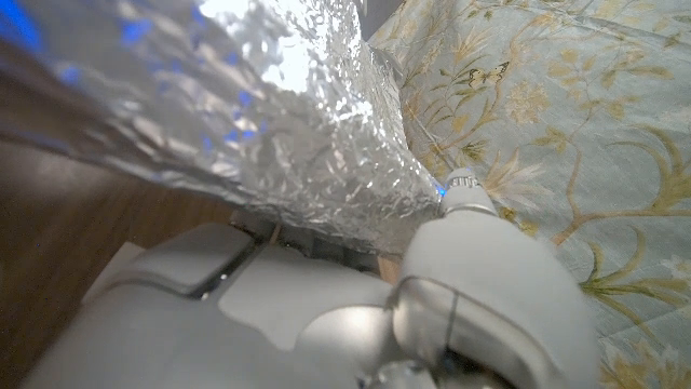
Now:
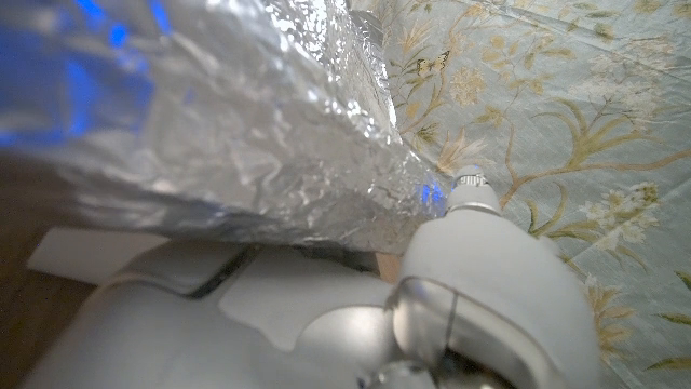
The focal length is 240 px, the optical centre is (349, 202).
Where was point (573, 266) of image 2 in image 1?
[646, 330]
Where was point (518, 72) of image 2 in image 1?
[593, 92]
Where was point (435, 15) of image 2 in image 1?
[496, 23]
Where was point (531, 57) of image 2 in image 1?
[612, 75]
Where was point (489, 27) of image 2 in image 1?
[560, 39]
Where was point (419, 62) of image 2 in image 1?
[472, 72]
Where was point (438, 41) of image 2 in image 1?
[497, 51]
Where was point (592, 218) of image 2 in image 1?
[679, 277]
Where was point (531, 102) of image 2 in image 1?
[607, 127]
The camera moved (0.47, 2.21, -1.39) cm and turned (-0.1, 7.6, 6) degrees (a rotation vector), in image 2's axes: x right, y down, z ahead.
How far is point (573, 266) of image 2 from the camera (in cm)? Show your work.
Match in image 1: (646, 330)
Lens distortion: small, but non-square pixels can throw off triangulation
Estimated depth ≈ 36.2 cm
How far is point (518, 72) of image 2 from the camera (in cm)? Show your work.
Match in image 1: (593, 92)
Lens distortion: small, but non-square pixels can throw off triangulation
Estimated depth ≈ 47.2 cm
